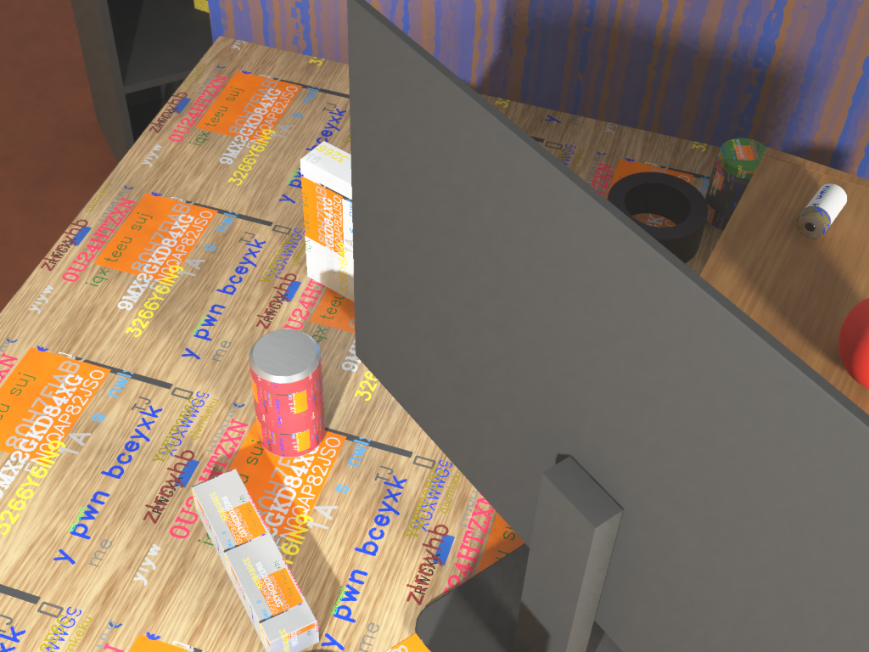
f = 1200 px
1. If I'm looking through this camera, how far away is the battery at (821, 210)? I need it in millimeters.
1034
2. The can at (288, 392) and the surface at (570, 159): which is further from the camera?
surface at (570, 159)
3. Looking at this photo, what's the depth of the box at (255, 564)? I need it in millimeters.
1051
